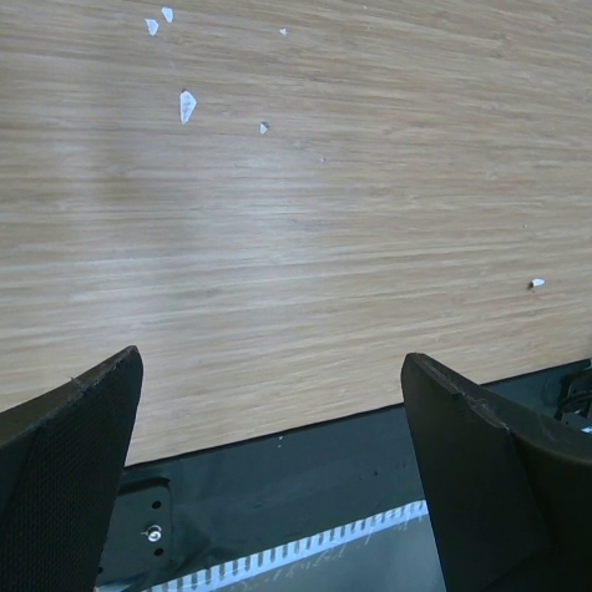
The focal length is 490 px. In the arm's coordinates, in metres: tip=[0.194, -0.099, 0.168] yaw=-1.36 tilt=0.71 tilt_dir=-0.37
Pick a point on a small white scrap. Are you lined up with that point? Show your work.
Small white scrap: pixel (187, 100)
Going straight down, the gripper lands at: (161, 254)
Gap right in the picture ≈ 0.020 m
Gap up in the picture ≈ 0.085 m
Picture right, in the arm's axes = (cos(yaw), sin(yaw)) = (cos(-1.36), sin(-1.36)) = (0.209, -0.978)
Picture up, in the arm's axes = (-sin(yaw), cos(yaw)) = (0.978, 0.209)
Move = gap right × picture right + gap up × picture up = 0.020 × (0.209, -0.978) + 0.085 × (0.978, 0.209) = (0.087, -0.002) m
New position = tip + move = (0.194, -0.099) + (0.087, -0.002) = (0.281, -0.101) m
Distance to move = √(0.087² + (-0.002)²) = 0.087 m
Lined up (within 0.02 m)? 0.087 ≥ 0.02, so no
